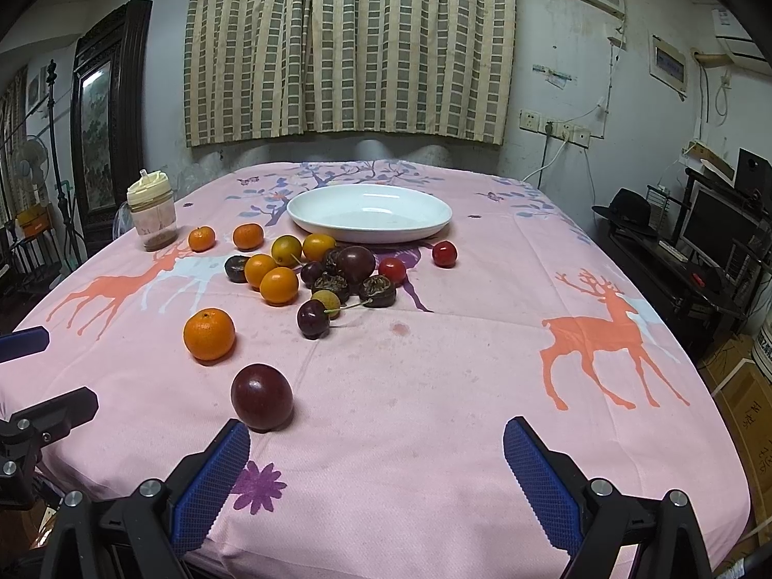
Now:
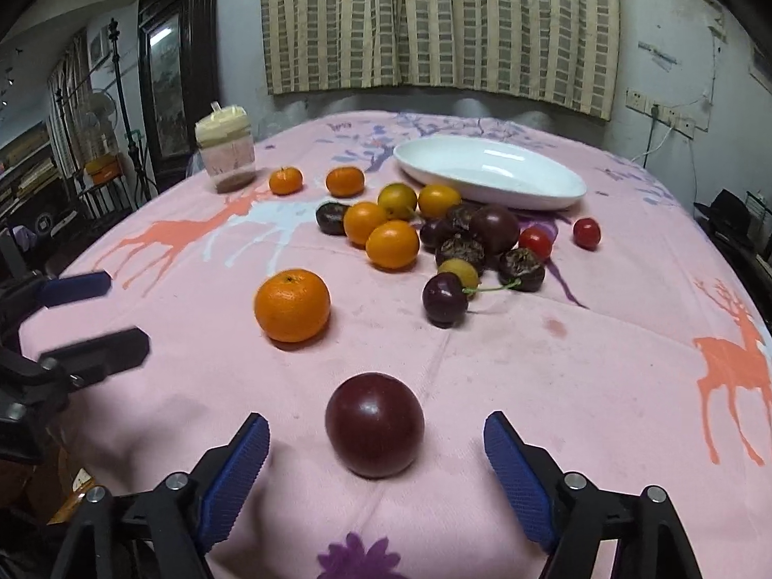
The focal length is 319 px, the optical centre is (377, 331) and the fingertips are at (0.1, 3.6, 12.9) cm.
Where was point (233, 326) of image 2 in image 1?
[168, 355]
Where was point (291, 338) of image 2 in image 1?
[209, 356]
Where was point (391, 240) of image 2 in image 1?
[276, 281]
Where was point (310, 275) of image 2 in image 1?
[220, 311]
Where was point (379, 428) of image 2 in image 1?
[262, 397]
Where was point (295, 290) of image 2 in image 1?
[210, 322]
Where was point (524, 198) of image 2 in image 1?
[392, 233]
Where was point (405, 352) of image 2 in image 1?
[286, 358]
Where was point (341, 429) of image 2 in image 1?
[239, 401]
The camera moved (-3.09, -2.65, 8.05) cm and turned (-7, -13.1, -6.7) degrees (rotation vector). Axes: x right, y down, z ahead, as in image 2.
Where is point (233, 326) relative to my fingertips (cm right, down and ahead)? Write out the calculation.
Same point in image 1: (168, 355)
Lens distortion: large, but it has little effect on this depth
Corrected for the turn = (168, 355) rotated by (7, 13.1, 6.7) degrees = (261, 297)
Parallax in y = 297 - 326 = -29 px
Pixels from centre = 297 - 331 = -34 px
Depth = (focal length * move down - pixels from centre * move ahead) / parallax = (319 * (-2.65) - (-34) * 8.05) / (-29) = (-845.35 - (-273.7)) / (-29) = -571.65 / (-29) = 19.7 cm
Right of the camera: about -9.6 cm
Down from the camera: about -0.3 cm
Offset = (right, down, depth) - fingertips = (-9.6, -0.3, 19.7) - (0.1, 3.6, 12.9) = (-9.7, -3.9, 6.8) cm
Between the fingers? no
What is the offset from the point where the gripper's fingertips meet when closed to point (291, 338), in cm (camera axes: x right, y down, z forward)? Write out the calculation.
Same point in image 1: (209, 356)
Lens distortion: large, but it has little effect on this depth
Corrected for the turn = (209, 356) rotated by (7, 13.1, 6.7) degrees = (294, 302)
Parallax in y = 302 - 338 = -36 px
Pixels from centre = 302 - 331 = -29 px
Depth = (focal length * move down - pixels from centre * move ahead) / parallax = (319 * (-2.65) - (-29) * 8.05) / (-36) = (-845.35 - (-233.45)) / (-36) = -611.9 / (-36) = 17.0 cm
Right of the camera = (x - centre x) * depth / focal length = (291 - 377) * 17.0 / 319 = -4.6 cm
Down from the camera = (y - centre y) * depth / focal length = (338 - 331) * 17.0 / 319 = 0.4 cm
Offset = (right, down, depth) - fingertips = (-4.6, 0.4, 17.0) - (0.1, 3.6, 12.9) = (-4.7, -3.2, 4.1) cm
Between the fingers? no
